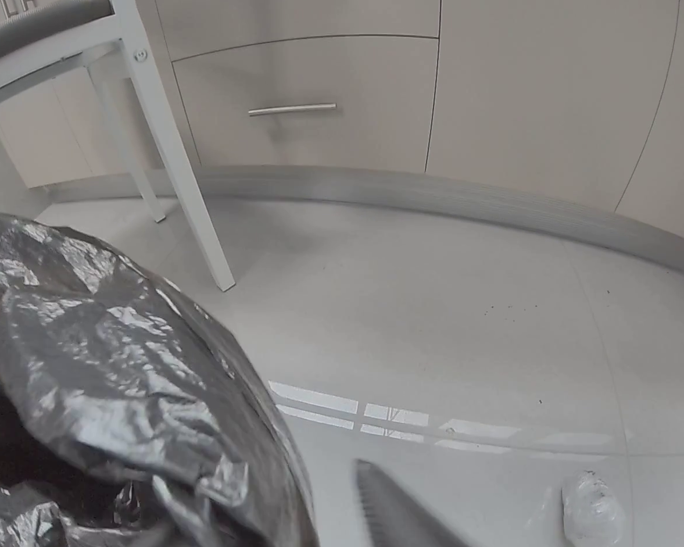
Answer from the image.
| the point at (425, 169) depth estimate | 51.9 centimetres |
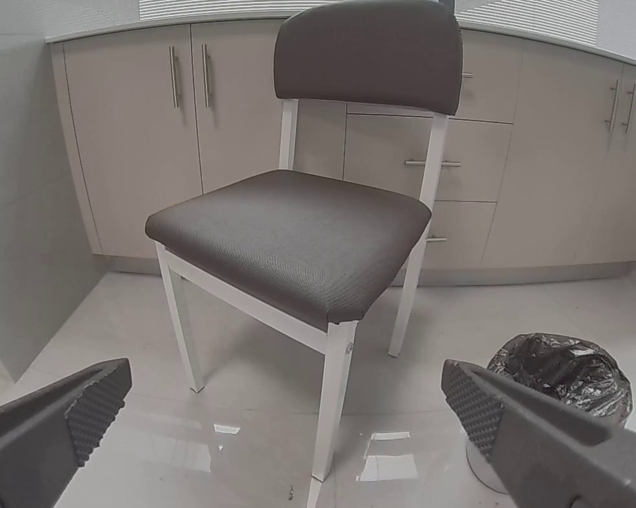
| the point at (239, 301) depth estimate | 43.9 centimetres |
